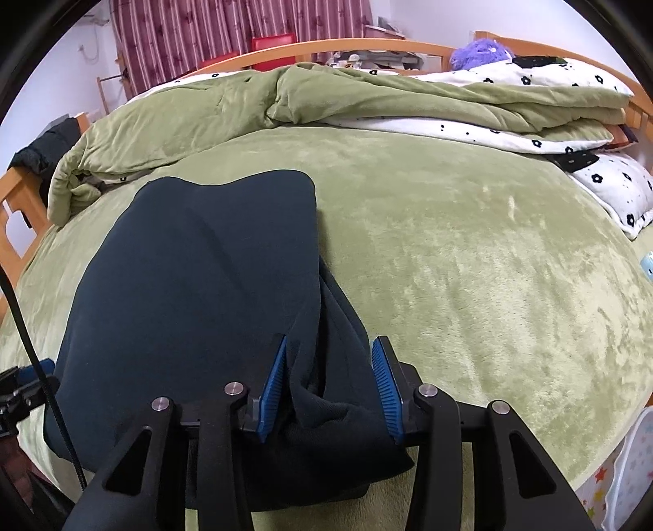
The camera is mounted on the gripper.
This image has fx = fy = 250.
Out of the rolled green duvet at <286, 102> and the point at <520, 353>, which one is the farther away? The rolled green duvet at <286, 102>.
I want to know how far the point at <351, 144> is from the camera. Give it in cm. 39.7 cm.
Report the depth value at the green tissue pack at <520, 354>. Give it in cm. Not visible.
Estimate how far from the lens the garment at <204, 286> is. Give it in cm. 14.5 cm.
